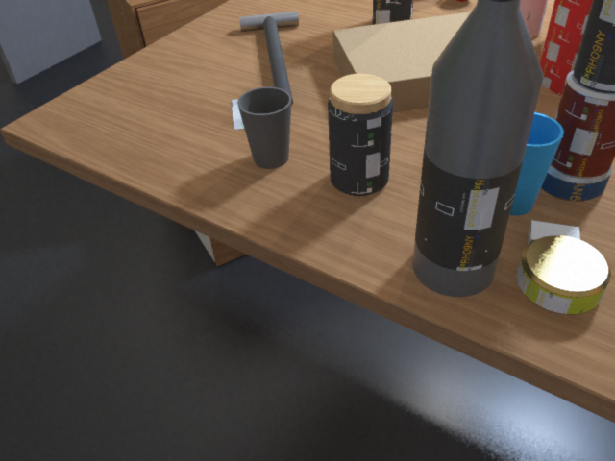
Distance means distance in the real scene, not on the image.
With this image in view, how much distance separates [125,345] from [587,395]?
1356 millimetres

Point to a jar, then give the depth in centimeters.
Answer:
(359, 133), 66.2 centimeters

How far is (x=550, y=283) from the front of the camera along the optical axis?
1.854 ft

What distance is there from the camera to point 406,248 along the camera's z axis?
0.660 m

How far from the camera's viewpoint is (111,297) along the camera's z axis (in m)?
1.766

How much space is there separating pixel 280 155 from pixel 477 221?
31.9 cm

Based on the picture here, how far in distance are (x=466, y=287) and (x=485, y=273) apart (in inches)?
0.95

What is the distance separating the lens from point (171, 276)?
1818 mm

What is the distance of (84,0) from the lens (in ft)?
9.645

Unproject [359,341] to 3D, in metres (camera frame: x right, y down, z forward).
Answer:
(0.144, 0.305, 1.600)

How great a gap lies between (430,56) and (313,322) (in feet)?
3.115

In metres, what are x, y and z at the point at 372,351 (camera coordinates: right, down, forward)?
(0.175, 0.328, 1.572)

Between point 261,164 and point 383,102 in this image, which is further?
point 261,164

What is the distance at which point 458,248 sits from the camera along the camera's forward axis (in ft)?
1.829

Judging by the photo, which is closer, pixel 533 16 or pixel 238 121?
pixel 238 121

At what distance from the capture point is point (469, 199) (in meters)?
0.515

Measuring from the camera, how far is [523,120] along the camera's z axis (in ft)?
1.537

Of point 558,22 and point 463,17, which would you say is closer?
point 558,22
